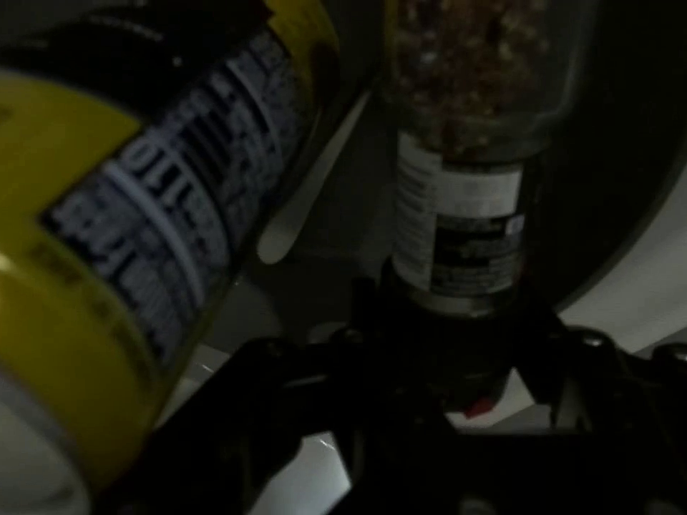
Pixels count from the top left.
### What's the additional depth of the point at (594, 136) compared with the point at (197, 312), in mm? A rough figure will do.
57 millimeters.

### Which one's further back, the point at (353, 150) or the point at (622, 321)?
The point at (622, 321).

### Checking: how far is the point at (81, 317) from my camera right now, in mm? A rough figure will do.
70 millimeters.

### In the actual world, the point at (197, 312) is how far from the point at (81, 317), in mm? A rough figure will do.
26 millimeters.

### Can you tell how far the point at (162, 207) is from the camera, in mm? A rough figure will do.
85 millimeters.

